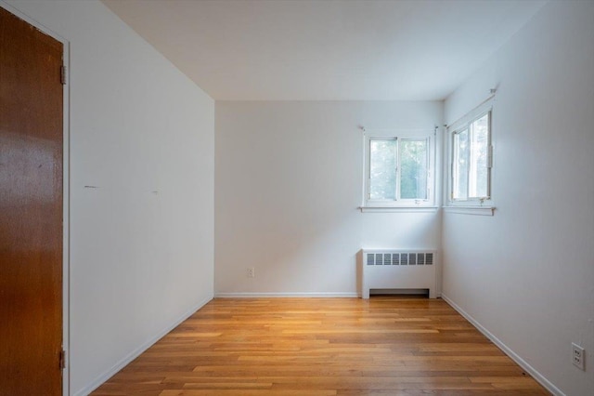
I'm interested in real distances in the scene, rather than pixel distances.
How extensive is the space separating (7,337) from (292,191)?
288 centimetres

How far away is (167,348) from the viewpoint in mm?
2475

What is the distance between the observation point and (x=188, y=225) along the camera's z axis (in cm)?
320

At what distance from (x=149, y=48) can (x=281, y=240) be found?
250 cm

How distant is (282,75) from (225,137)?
1220mm

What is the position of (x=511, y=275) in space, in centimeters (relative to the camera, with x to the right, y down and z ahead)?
(170, 61, 231)

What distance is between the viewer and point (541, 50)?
6.57ft

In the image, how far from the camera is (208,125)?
369 cm

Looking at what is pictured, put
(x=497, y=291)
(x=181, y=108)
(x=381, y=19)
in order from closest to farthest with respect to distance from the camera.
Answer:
(x=381, y=19), (x=497, y=291), (x=181, y=108)

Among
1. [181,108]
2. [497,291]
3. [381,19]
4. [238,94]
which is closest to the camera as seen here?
[381,19]

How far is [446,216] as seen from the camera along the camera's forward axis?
3.63 metres

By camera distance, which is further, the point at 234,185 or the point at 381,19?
the point at 234,185

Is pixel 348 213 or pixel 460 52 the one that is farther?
pixel 348 213

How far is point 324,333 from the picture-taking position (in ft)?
8.96

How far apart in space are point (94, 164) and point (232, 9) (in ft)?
4.56

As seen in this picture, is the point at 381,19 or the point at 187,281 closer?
the point at 381,19

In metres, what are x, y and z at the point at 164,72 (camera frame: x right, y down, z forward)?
(-1.23, -1.16, 2.73)

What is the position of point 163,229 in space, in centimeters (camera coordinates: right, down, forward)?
(-124, 29, 272)

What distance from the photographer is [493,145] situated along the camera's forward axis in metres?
2.60

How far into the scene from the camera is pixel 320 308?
11.2 feet

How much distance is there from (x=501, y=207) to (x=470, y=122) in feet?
3.59

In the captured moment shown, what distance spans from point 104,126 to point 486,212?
318 centimetres

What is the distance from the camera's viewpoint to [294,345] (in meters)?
2.50
